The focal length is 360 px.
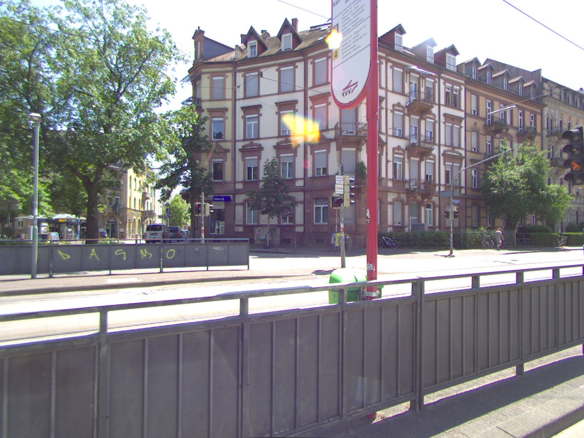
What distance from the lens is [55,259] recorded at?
9.65 metres

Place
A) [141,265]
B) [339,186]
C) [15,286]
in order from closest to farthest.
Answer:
[15,286], [141,265], [339,186]

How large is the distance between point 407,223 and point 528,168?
1127cm

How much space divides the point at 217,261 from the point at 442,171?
92.1 ft

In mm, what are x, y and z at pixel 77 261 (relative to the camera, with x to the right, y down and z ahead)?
(-5949, 1131, 9889)

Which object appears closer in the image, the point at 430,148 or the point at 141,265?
the point at 141,265

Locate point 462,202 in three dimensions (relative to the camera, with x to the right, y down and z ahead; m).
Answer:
(16.80, -1.57, 35.59)

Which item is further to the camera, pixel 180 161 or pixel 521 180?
pixel 521 180

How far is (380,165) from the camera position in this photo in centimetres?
2978

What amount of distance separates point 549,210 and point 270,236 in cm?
2370

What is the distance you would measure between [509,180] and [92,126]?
31.3 metres

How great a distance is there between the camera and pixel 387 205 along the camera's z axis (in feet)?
99.4

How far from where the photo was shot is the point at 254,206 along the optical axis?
2678 cm

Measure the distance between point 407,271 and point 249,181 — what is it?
21516mm

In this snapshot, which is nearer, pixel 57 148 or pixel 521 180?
pixel 57 148

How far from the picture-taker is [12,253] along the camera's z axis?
30.0 feet

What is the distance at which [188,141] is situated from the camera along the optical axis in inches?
1170

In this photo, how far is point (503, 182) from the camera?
102 feet

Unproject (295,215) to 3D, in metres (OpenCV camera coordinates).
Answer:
(0.30, -0.29, 30.23)

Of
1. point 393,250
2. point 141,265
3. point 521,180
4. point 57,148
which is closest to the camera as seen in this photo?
point 141,265

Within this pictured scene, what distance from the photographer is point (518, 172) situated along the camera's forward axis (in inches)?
1248

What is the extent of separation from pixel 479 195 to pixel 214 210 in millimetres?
27357

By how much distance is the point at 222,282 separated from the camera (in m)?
9.52
